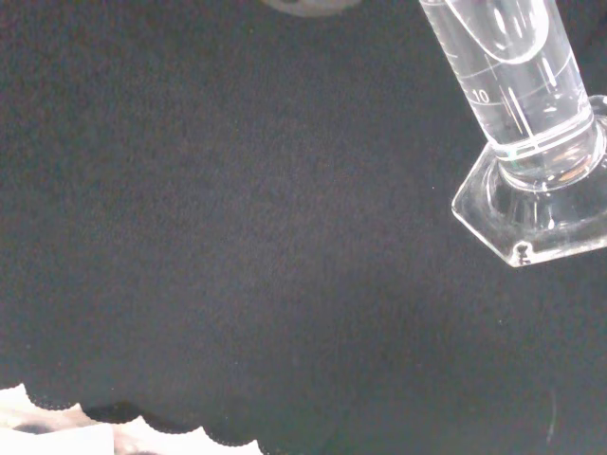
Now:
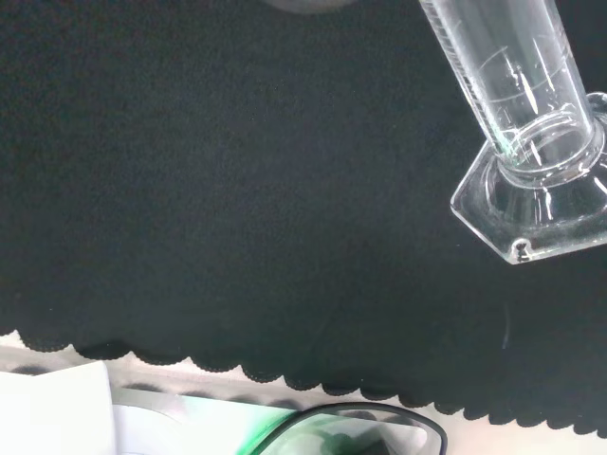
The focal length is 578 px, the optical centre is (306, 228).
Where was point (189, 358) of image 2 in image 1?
[201, 428]
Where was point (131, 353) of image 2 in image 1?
[140, 417]
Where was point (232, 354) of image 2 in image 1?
[249, 427]
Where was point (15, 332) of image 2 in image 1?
[21, 385]
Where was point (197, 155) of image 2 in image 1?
[224, 208]
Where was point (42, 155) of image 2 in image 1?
[65, 200]
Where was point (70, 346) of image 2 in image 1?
[77, 405]
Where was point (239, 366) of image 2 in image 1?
[255, 441]
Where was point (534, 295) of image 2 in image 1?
[584, 382]
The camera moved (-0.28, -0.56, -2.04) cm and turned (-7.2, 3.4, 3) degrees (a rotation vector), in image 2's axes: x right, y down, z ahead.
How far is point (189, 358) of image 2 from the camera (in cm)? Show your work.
Match in image 1: (201, 428)
Lens distortion: small
Without the rotation = (201, 428) rotated by (7.2, -3.4, -3) degrees = (178, 357)
Parallax in x = 178 - 189 = -11 px
Pixels from centre = 178 - 306 = -128 px
Depth = (focal length * move right - pixels from centre * move ahead) / parallax = (578 * (-0.28) - (-128) * (-2.04)) / (-11) = (-161.84 - 261.12) / (-11) = -422.96 / (-11) = 38.5 cm
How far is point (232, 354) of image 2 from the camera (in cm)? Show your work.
Match in image 1: (249, 427)
Lens distortion: small
Without the rotation = (249, 427) rotated by (7.2, -3.4, -3) degrees = (225, 353)
Parallax in x = 225 - 232 = -7 px, too small to triangulate
Depth by eye ~ 40.1 cm
